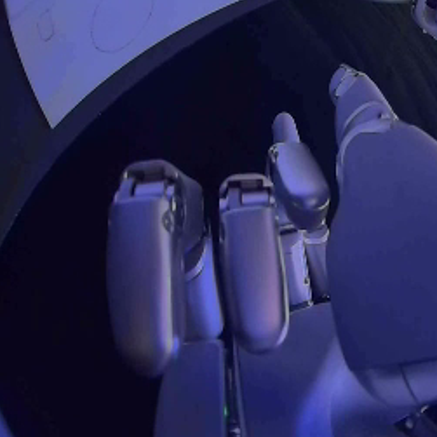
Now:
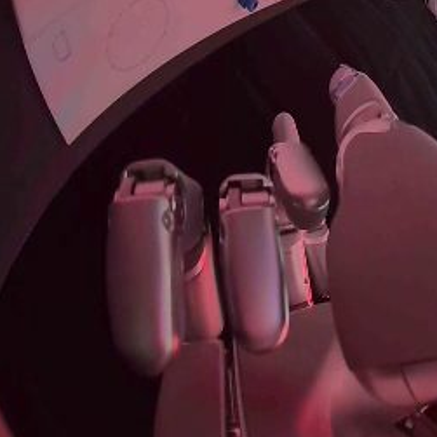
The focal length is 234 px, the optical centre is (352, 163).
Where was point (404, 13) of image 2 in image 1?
[400, 8]
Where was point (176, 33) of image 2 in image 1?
[163, 16]
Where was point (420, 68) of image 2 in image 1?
[414, 64]
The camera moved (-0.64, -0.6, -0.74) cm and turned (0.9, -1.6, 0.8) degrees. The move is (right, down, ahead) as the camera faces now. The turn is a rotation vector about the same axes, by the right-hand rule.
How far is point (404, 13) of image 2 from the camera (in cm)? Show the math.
In image 1: (400, 8)
Lens distortion: too large to triangulate
Depth ≈ 172.9 cm
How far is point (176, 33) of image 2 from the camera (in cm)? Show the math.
In image 1: (163, 16)
Lens distortion: too large to triangulate
Depth ≈ 18.4 cm
